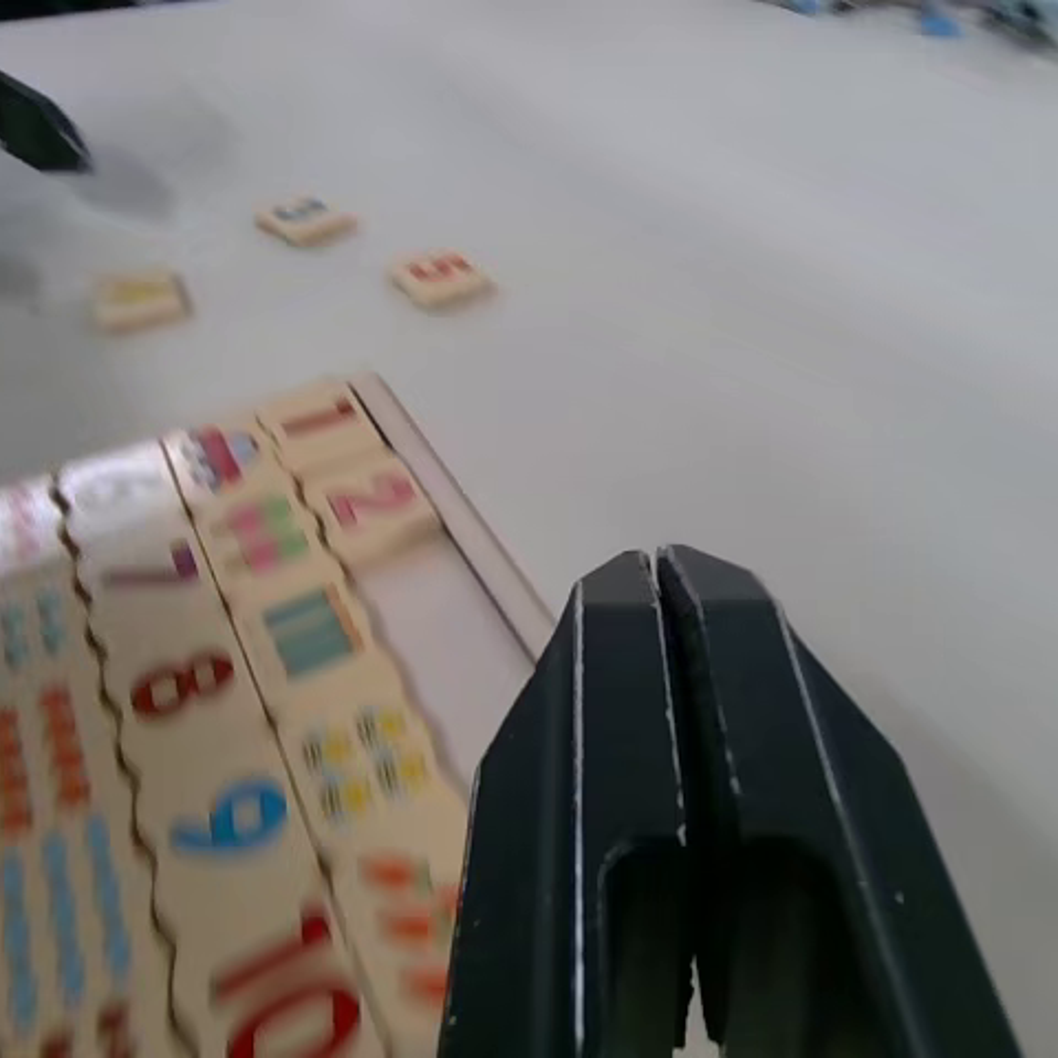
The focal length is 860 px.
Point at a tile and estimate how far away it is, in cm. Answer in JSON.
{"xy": [375, 512], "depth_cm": 22.2}
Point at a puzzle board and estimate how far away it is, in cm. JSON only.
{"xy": [223, 651], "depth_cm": 19.1}
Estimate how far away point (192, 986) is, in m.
0.143
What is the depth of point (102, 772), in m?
0.170
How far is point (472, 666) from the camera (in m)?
0.191
